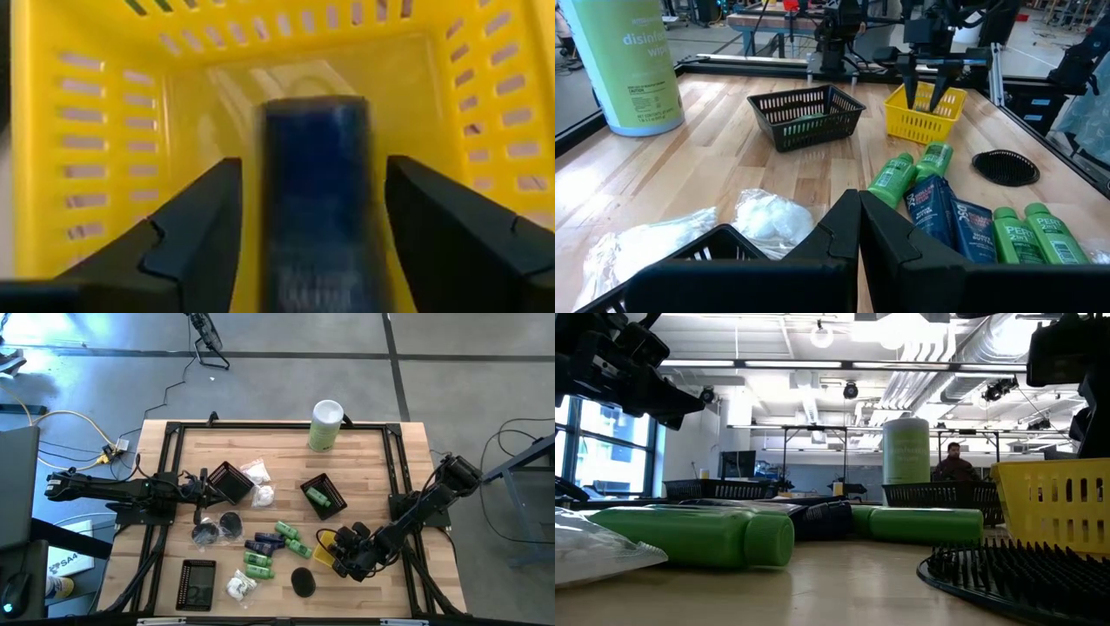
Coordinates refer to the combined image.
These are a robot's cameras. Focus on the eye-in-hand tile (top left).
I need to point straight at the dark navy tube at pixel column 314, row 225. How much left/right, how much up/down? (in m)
0.002 m left / 0.009 m down
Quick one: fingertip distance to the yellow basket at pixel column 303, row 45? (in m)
about 0.053 m
